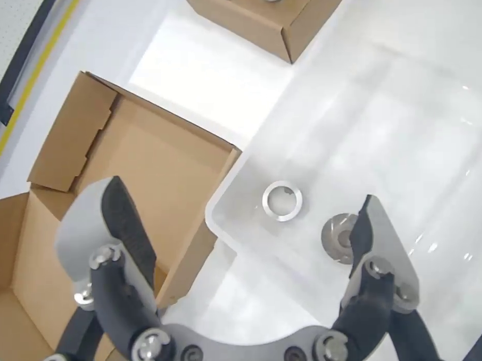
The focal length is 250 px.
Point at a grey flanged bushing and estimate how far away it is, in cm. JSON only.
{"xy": [337, 237], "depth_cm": 26.3}
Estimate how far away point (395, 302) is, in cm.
7.8
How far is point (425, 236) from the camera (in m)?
0.252
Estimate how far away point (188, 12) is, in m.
0.399
